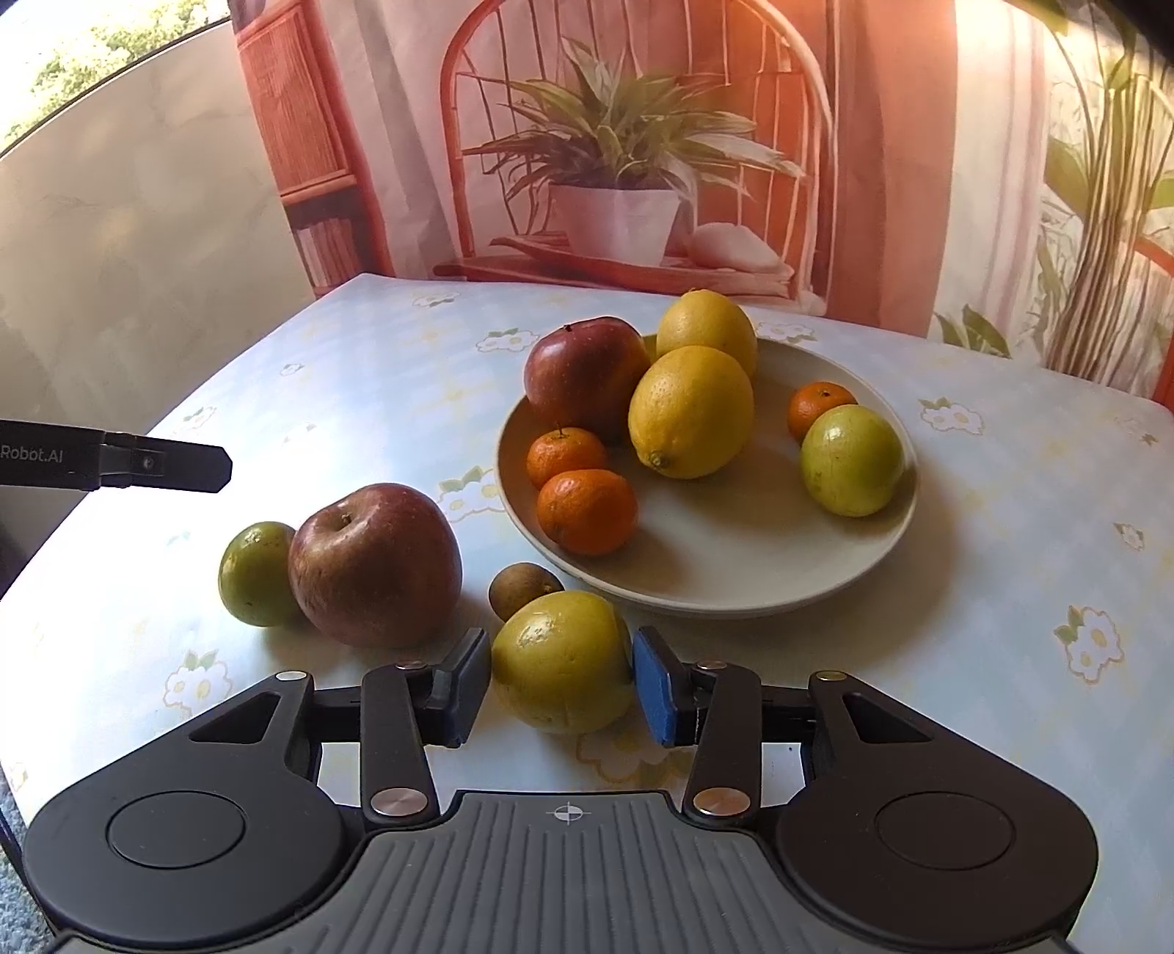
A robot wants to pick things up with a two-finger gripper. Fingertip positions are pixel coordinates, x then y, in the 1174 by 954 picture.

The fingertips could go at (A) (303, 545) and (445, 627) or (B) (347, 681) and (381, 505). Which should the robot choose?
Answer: B

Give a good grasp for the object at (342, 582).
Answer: [[294, 605], [464, 607]]

